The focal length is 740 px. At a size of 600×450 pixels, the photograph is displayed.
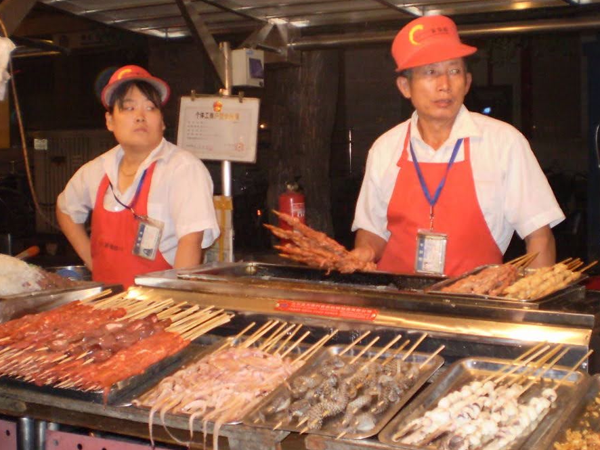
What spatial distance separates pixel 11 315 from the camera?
2980 millimetres

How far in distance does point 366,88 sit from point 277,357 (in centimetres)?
1314

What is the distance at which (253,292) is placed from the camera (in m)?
3.01

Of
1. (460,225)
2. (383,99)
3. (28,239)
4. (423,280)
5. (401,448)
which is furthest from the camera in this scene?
(383,99)

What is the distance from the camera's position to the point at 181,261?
419 centimetres

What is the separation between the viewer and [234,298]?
3.02m

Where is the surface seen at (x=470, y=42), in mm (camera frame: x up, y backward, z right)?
(2750, -11147, 2581)

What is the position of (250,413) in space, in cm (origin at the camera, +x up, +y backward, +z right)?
(-55, -217, -14)

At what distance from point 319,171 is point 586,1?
132 inches

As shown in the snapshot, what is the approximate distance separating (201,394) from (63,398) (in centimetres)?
47

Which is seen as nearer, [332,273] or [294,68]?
[332,273]

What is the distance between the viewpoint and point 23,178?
12464mm

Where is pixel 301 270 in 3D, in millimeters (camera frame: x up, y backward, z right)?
(-207, -3397, 8)

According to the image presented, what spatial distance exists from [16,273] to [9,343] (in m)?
0.59

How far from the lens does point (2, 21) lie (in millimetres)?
4222

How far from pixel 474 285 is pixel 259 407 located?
1021 millimetres

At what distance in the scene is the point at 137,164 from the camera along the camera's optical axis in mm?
4447

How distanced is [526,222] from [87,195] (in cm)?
269

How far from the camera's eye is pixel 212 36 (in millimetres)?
5855

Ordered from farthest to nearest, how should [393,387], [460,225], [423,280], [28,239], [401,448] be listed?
[28,239]
[460,225]
[423,280]
[393,387]
[401,448]

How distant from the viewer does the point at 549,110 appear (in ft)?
47.3

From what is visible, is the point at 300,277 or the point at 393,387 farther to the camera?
the point at 300,277

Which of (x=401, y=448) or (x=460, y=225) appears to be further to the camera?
(x=460, y=225)
